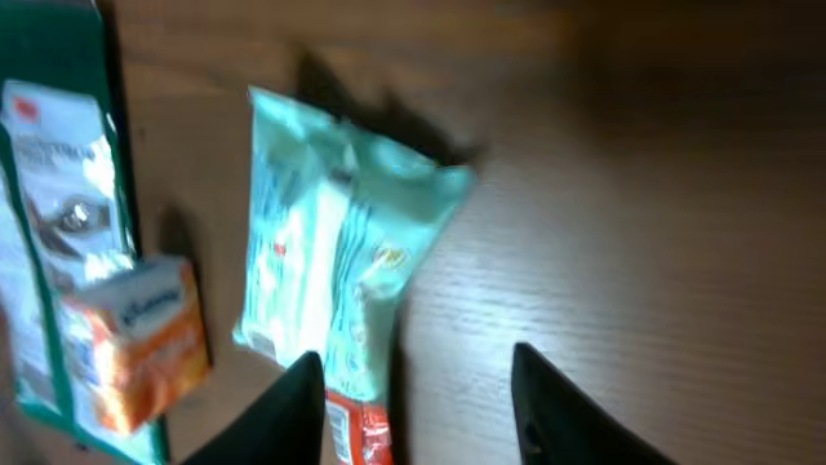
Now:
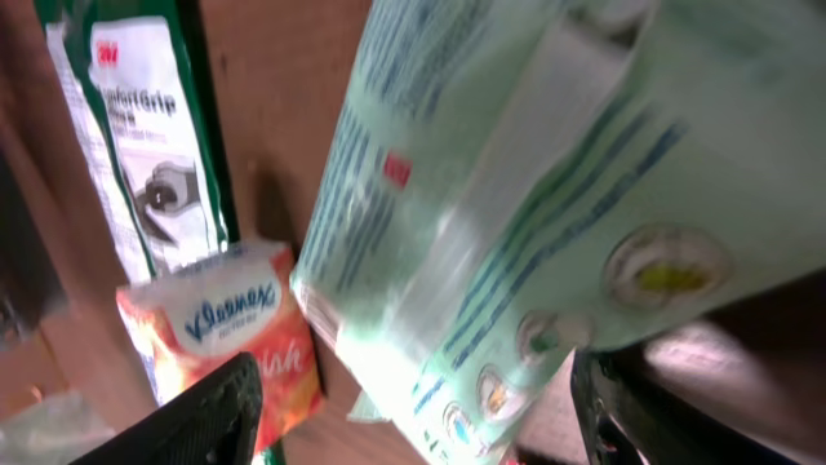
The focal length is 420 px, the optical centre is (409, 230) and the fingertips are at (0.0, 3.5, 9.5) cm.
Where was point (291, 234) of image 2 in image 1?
[191, 254]
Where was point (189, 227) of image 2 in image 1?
[97, 246]
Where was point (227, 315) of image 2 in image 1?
[148, 309]
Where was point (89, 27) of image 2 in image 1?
[4, 83]
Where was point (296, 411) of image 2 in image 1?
[190, 378]
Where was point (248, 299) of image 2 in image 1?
[163, 298]
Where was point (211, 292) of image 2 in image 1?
[137, 294]
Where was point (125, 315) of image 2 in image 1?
[72, 311]
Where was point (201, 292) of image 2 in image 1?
[131, 294]
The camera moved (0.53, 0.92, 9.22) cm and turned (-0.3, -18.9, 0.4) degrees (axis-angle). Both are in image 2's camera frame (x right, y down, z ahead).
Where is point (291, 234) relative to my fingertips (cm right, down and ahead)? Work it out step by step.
Same point in image 1: (191, 254)
Lens distortion: small
Without the rotation = (191, 254) rotated by (0.3, 18.9, -0.4) degrees = (346, 250)
Disparity in x = 346 - 291 = 55 px
Pixels from centre = 346 - 409 = -63 px
Depth = (focal length * move right - pixels from centre * move ahead) / disparity = (420 * 0.53 - (-63) * 9.22) / 55 = (222.6 - (-580.86)) / 55 = 803.46 / 55 = 14.6 cm
Right of the camera = (x - centre x) * depth / focal length = (291 - 409) * 14.6 / 420 = -4.1 cm
Down from the camera = (y - centre y) * depth / focal length = (234 - 230) * 14.6 / 420 = 0.1 cm
Offset = (right, down, depth) - fingertips = (-4.1, 0.1, 14.6) - (0.0, 3.5, 9.5) = (-4.1, -3.4, 5.1) cm
Between the fingers? no
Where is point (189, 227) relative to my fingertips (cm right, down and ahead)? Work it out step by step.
Same point in image 1: (97, 246)
Lens distortion: small
Without the rotation = (97, 246) rotated by (0.3, 18.9, -0.4) degrees = (275, 243)
Disparity in x = 275 - 189 = 86 px
Pixels from centre = 275 - 409 = -134 px
Depth = (focal length * move right - pixels from centre * move ahead) / disparity = (420 * 0.53 - (-134) * 9.22) / 86 = (222.6 - (-1235.48)) / 86 = 1458.08 / 86 = 17.0 cm
Right of the camera = (x - centre x) * depth / focal length = (189 - 409) * 17.0 / 420 = -8.9 cm
Down from the camera = (y - centre y) * depth / focal length = (227 - 230) * 17.0 / 420 = -0.1 cm
Offset = (right, down, depth) - fingertips = (-8.9, -0.1, 17.0) - (0.0, 3.5, 9.5) = (-8.9, -3.6, 7.5) cm
Between the fingers? no
